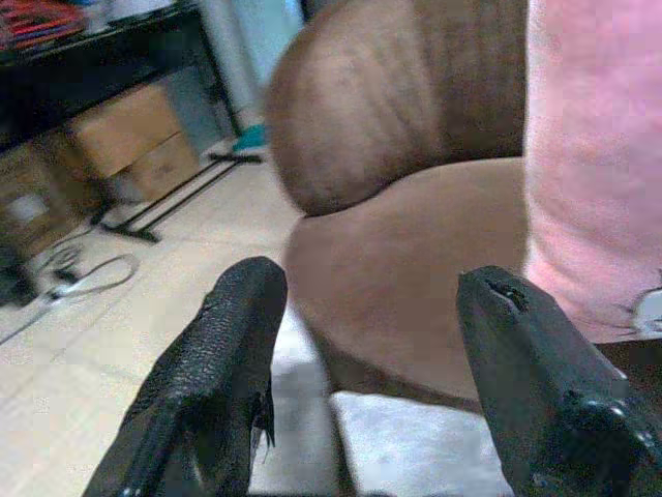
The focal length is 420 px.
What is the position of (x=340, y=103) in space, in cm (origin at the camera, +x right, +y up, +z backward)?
(0.7, 25.0, -71.3)

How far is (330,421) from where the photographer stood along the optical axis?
22.33 inches

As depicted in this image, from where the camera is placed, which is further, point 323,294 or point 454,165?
point 454,165

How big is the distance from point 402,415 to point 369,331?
115 millimetres

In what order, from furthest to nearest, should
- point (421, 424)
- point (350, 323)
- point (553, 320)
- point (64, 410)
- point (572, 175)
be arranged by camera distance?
point (64, 410)
point (350, 323)
point (421, 424)
point (572, 175)
point (553, 320)

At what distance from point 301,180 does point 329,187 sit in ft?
0.17

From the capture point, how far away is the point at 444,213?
647 mm

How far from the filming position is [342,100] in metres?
0.72

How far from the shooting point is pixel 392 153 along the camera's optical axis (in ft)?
2.63

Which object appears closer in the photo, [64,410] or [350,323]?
[350,323]

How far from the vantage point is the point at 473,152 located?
830mm

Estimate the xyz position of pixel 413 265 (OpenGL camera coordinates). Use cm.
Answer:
(10.2, -2.0, -56.5)

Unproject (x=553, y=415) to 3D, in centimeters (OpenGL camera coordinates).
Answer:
(3.2, -2.4, -6.2)

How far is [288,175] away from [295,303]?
22.9 cm

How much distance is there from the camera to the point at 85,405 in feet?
3.39

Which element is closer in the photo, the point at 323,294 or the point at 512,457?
the point at 512,457

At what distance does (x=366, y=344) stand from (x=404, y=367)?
57 millimetres

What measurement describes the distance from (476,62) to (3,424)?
135.2cm

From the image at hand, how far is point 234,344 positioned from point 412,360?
0.46m

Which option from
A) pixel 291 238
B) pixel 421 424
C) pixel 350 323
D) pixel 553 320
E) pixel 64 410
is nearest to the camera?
pixel 553 320

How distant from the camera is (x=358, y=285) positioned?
0.58m

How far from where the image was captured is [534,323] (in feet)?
0.24

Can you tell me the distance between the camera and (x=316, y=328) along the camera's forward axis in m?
0.59
